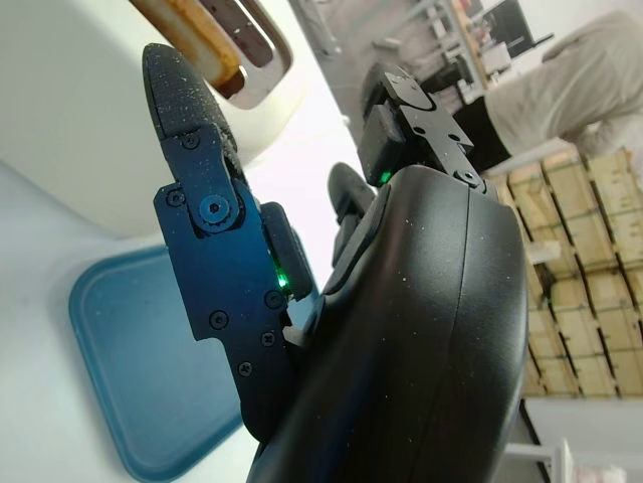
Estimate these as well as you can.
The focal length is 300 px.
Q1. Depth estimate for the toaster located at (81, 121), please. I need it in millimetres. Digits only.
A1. 152

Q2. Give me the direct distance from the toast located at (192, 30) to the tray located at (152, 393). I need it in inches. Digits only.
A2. 9.2

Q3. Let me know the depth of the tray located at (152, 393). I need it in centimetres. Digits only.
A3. 22.2

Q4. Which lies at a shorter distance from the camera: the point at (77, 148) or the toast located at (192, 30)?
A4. toast located at (192, 30)

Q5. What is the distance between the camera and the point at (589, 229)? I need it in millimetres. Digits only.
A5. 2159

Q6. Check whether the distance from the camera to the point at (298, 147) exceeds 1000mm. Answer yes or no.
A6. No

